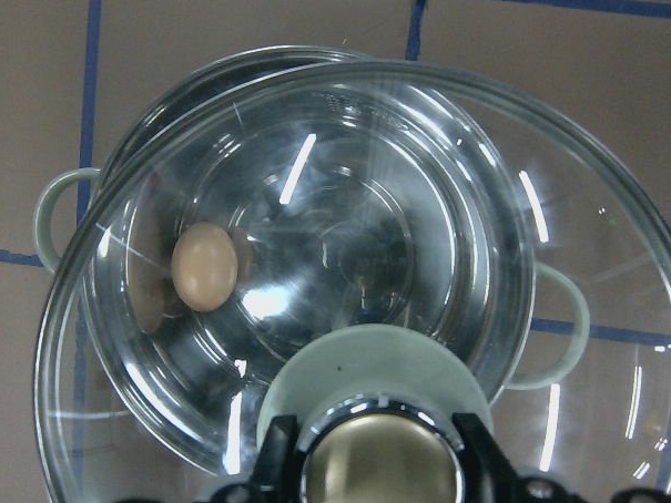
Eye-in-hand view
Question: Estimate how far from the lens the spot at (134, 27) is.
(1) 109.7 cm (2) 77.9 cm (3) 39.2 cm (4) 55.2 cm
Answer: 3

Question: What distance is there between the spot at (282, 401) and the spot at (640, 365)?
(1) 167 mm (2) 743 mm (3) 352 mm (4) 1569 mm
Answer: 3

